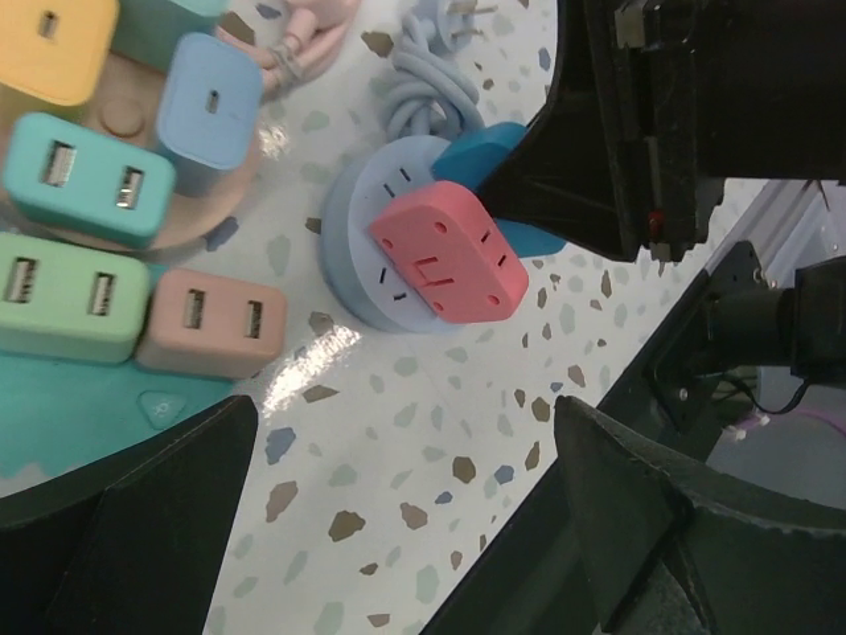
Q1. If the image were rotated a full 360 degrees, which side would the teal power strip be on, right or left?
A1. Left

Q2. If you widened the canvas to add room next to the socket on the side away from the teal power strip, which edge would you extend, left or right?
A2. Right

